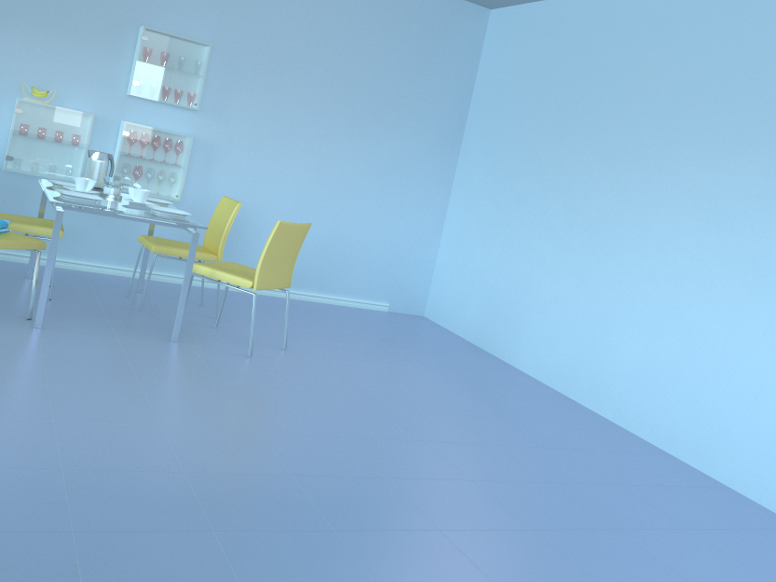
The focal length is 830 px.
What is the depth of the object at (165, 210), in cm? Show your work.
Endpoints: (145, 205), (190, 213)
Actual size ~ 24.1 cm
Size in pixels = sqrt((190 - 145)**2 + (213 - 205)**2) = 46 px
Distance from the camera = focal length * actual size / size in pixels = 830 * 24.1 / 46 = 434.8 cm
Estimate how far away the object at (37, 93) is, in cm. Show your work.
Endpoints: (22, 88), (54, 97)
Actual size ~ 20.4 cm
Size in pixels = sqrt((54 - 22)**2 + (97 - 88)**2) = 33 px
Distance from the camera = focal length * actual size / size in pixels = 830 * 20.4 / 33 = 513.1 cm
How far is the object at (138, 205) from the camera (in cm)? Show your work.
Endpoints: (120, 202), (159, 205)
Actual size ~ 21.3 cm
Size in pixels = sqrt((159 - 120)**2 + (205 - 202)**2) = 39 px
Distance from the camera = focal length * actual size / size in pixels = 830 * 21.3 / 39 = 453.3 cm
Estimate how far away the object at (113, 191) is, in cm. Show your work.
Endpoints: (98, 193), (128, 195)
Actual size ~ 16.7 cm
Size in pixels = sqrt((128 - 98)**2 + (195 - 193)**2) = 30 px
Distance from the camera = focal length * actual size / size in pixels = 830 * 16.7 / 30 = 462.0 cm
